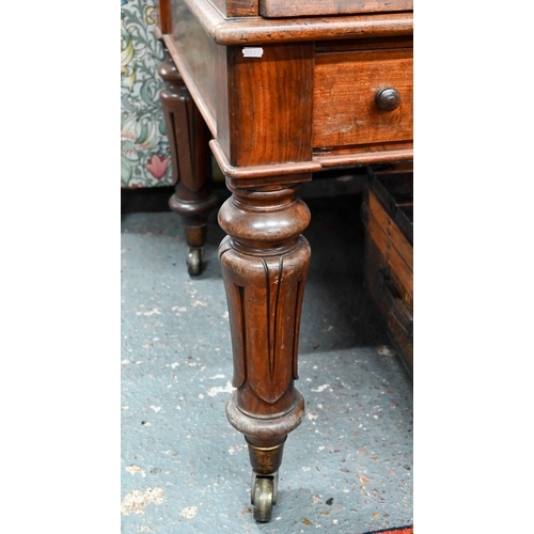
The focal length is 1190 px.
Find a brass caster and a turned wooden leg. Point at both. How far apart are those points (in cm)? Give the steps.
Brass caster: at (264, 496), depth ≈ 177.2 cm
Turned wooden leg: at (264, 323), depth ≈ 162.9 cm
Offset in the image plane ≈ 26.5 cm
Depth offset = 177.2 - 162.9 = 14.3 cm
Straight-line distance = √(offset in the image plane² + depth offset²) = √(26.5² + 14.3²) = 30.1 cm
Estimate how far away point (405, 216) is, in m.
2.044
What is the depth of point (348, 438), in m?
1.959
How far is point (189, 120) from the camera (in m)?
2.359
